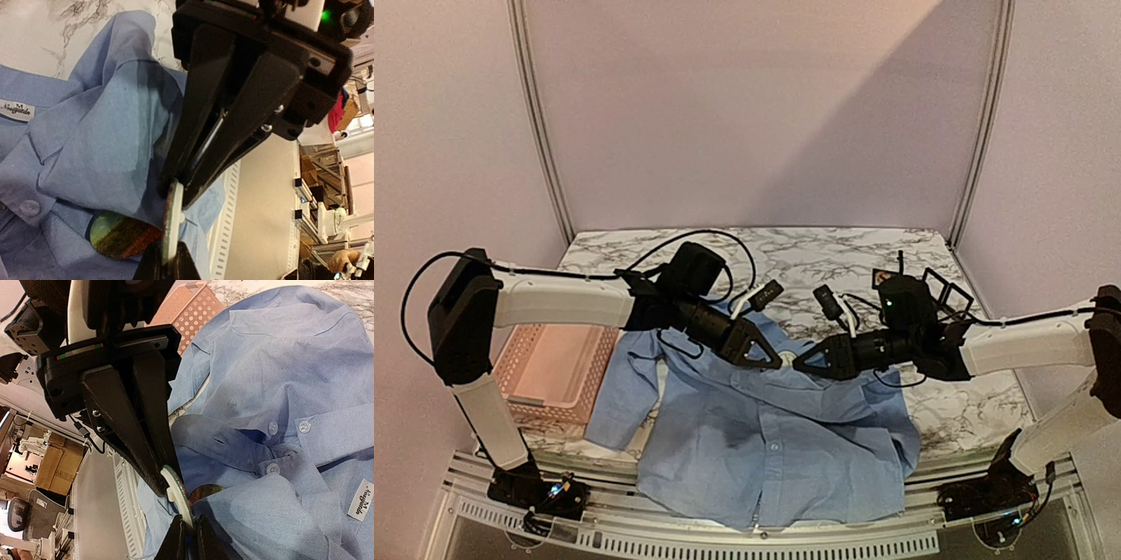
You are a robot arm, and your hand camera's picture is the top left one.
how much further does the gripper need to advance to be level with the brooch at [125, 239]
About 1.1 cm
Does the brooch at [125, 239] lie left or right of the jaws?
Left
